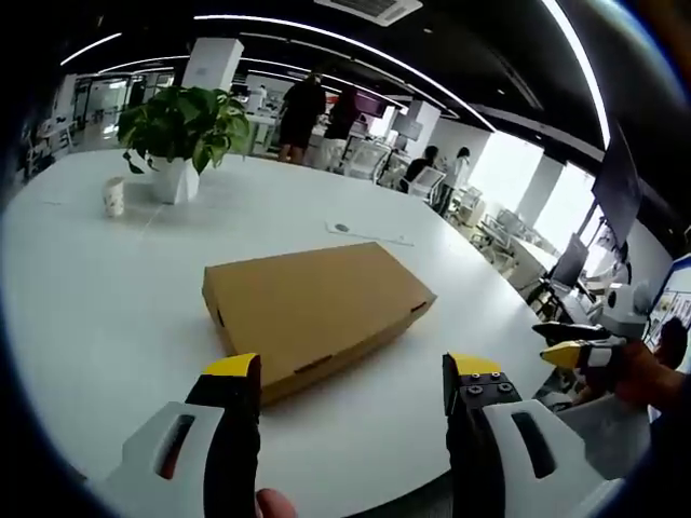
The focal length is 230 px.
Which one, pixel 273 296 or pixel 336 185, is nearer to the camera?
pixel 273 296

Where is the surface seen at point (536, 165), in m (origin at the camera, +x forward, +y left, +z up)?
(3.666, -4.174, 2.110)

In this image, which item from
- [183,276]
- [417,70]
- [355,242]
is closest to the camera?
[183,276]

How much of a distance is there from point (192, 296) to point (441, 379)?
413mm

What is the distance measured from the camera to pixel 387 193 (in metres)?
1.152

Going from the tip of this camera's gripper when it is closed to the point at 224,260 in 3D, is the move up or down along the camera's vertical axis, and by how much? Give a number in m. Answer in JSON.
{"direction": "up", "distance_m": 0.045}

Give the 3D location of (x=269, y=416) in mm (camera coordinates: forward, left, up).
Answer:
(197, 95, -177)

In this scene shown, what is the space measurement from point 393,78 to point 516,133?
3.344m

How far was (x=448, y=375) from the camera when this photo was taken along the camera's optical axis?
95 millimetres

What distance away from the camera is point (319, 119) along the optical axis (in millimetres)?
2507

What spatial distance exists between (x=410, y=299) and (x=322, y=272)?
0.130 m

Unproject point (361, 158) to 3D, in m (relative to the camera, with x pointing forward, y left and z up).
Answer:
(2.707, -0.091, 1.263)

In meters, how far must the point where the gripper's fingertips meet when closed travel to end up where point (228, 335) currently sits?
0.123

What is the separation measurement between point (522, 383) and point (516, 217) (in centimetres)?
454.0

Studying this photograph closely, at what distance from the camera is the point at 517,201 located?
162.20 inches

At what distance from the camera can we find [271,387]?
162mm

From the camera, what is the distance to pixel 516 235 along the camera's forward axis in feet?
12.157

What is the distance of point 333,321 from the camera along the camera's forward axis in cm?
23.5

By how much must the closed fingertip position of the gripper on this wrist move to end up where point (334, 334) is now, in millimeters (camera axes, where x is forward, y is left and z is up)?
(98, 18, -27)

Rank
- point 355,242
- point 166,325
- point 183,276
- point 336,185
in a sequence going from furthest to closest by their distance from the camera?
point 336,185 > point 355,242 > point 183,276 > point 166,325

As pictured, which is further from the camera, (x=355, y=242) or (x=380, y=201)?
(x=380, y=201)

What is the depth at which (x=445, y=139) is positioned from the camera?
581.4 cm

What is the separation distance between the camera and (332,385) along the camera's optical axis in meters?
0.260

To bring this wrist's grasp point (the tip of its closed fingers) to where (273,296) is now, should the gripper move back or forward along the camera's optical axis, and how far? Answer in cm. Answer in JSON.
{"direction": "forward", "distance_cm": 10.9}

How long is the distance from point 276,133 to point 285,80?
4068 millimetres

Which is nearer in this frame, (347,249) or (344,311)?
(344,311)

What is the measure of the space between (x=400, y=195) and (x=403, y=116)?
3.152 m
